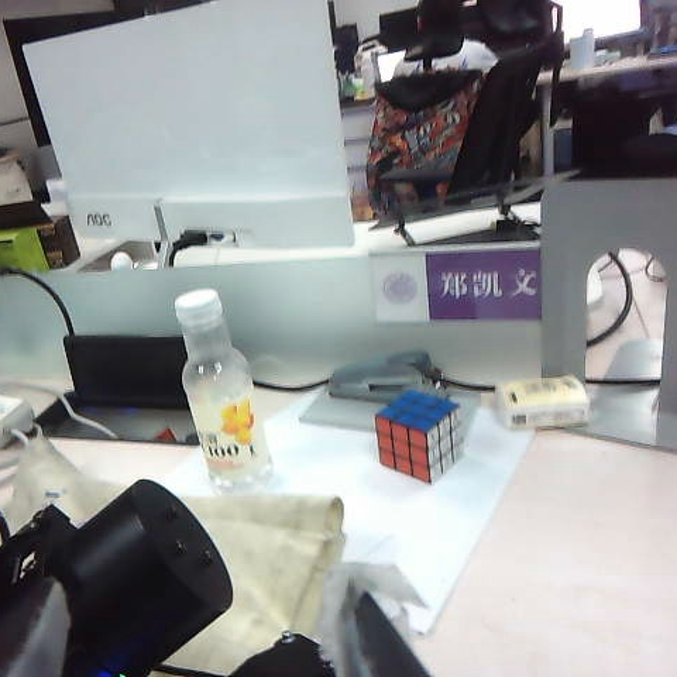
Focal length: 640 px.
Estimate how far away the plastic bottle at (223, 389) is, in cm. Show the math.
Real size ≈ 6.1 cm
Edges: (188, 399), (251, 383)
Size in pixels = √((251 - 188)² + (399 - 383)²) = 65 px
Distance from the camera = focal length · real size / size in pixels = 640 · 6.1 / 65 = 60.1 cm
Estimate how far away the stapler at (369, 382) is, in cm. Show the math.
Real size ≈ 12.4 cm
Edges: (328, 391), (432, 369)
Size in pixels = √((432 - 328)² + (391 - 369)²) = 106 px
Distance from the camera = focal length · real size / size in pixels = 640 · 12.4 / 106 = 74.9 cm
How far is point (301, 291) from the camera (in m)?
0.77
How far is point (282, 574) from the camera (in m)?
0.48
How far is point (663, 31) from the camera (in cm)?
351.9
